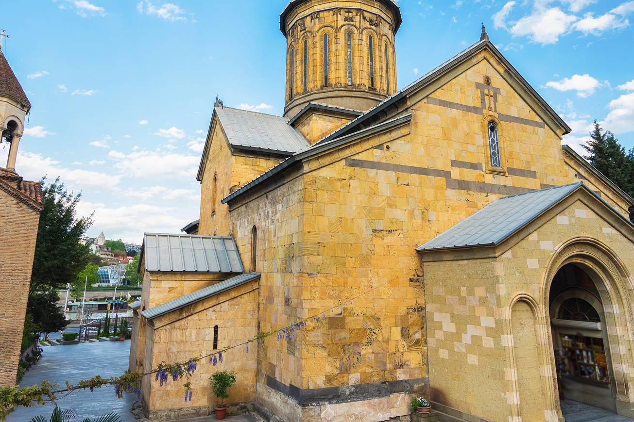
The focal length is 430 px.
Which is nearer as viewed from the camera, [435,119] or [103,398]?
[435,119]

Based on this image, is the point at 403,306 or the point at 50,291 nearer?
the point at 403,306

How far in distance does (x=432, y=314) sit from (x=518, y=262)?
2.01m

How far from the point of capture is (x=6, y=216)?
37.9 feet

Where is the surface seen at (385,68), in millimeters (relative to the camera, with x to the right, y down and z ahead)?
(2461, -5227, 15379)

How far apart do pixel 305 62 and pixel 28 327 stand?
13587mm

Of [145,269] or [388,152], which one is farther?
[145,269]

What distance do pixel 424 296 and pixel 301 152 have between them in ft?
12.8

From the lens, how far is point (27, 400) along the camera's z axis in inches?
203

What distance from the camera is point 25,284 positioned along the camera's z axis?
11552mm

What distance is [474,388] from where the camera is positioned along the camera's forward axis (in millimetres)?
7921

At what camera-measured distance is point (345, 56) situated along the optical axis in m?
14.9

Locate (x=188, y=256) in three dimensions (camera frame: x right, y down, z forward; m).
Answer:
(-3.38, 1.16, 11.52)

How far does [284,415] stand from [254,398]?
162cm

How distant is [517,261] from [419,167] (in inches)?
109

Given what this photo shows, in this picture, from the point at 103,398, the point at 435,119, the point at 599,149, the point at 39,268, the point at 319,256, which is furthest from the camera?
the point at 599,149

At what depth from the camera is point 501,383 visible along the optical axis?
24.3ft

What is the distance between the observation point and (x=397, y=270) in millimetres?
8876

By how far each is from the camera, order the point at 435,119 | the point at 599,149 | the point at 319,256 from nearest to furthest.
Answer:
the point at 319,256 → the point at 435,119 → the point at 599,149

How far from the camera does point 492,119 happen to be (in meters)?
10.6

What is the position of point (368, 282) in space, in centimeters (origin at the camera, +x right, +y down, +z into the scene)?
(98, 134, 859)

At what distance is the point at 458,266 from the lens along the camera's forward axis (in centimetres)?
829

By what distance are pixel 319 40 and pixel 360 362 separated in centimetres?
1120
